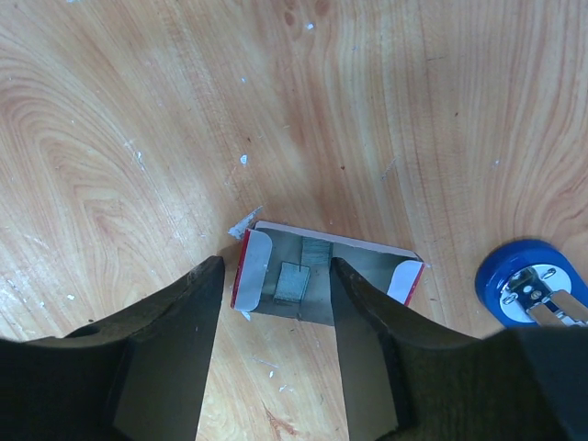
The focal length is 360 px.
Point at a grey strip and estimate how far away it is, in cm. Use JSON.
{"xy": [294, 281], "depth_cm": 15.0}
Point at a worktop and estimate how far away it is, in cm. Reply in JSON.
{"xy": [138, 110], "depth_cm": 13.0}
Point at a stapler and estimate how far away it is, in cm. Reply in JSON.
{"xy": [525, 280], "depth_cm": 14.4}
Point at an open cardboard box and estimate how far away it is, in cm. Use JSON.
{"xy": [322, 241], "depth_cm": 14.3}
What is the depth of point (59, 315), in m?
0.164
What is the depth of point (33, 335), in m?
0.168
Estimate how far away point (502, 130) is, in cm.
13.1
